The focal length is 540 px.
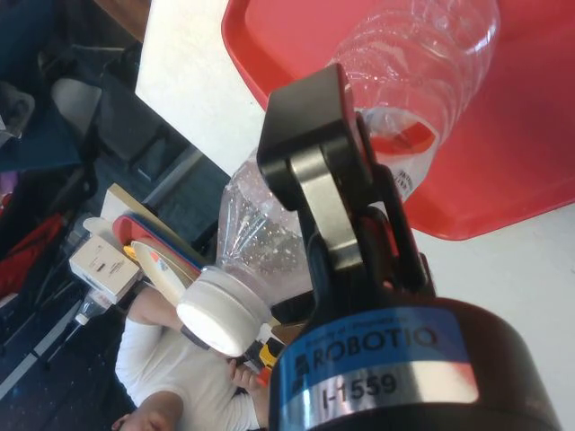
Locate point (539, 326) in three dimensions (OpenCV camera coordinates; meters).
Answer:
(0.228, 0.092, 0.504)

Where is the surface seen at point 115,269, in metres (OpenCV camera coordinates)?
(-0.438, 0.112, 1.382)

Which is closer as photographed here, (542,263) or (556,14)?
(556,14)

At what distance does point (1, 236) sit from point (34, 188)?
0.247 m

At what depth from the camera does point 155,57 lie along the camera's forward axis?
1.788ft

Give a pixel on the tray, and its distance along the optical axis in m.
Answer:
[526,136], 0.346 m

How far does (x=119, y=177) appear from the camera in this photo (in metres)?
3.213

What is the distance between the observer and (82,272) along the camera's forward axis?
1382 mm

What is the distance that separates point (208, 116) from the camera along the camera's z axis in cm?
57.1

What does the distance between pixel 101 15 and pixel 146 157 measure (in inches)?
32.46

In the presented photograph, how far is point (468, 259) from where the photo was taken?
487 millimetres

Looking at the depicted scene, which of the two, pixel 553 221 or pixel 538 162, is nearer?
pixel 538 162

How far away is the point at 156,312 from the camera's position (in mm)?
1699

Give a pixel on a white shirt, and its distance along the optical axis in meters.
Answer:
(180, 382), 1.845 meters

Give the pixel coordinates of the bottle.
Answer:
(423, 54)

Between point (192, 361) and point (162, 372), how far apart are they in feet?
0.343

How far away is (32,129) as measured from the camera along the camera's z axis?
1.864 meters

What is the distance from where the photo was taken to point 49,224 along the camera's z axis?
8.331 ft

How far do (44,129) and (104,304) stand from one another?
0.732 metres

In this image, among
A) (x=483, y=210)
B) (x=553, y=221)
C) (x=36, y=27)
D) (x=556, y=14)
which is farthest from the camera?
(x=36, y=27)
